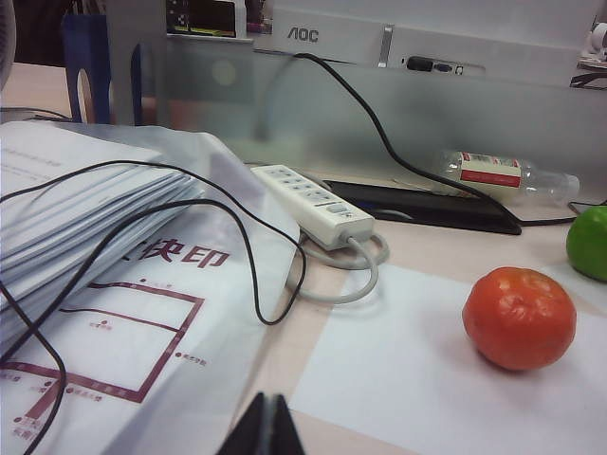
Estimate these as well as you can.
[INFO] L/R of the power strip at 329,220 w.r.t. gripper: Right
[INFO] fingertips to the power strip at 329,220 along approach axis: 0.325 m
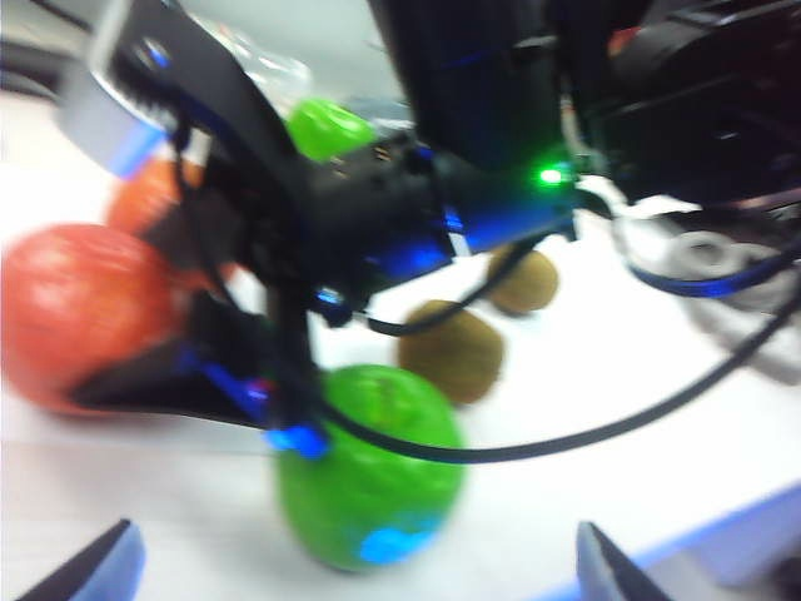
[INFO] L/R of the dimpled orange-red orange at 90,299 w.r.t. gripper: Left
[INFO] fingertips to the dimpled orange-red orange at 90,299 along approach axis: 0.120 m
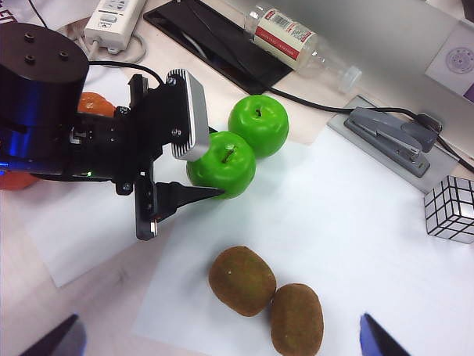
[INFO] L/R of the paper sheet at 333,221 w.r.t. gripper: Right
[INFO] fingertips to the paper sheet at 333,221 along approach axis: 0.303 m
